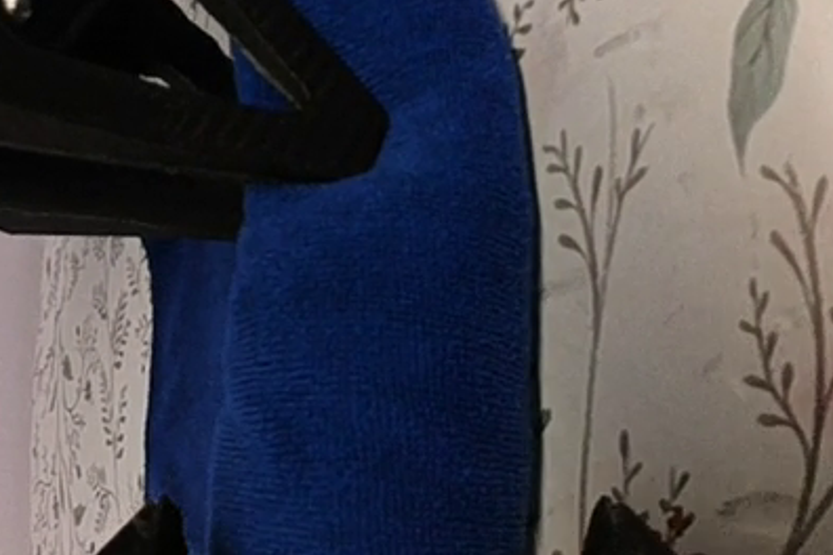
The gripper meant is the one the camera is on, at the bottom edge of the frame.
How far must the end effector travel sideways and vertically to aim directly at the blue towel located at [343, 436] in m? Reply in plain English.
In the plane perpendicular to the gripper's axis, the tool must move to align with the blue towel located at [343, 436] by 0.006 metres left and 0.009 metres up.
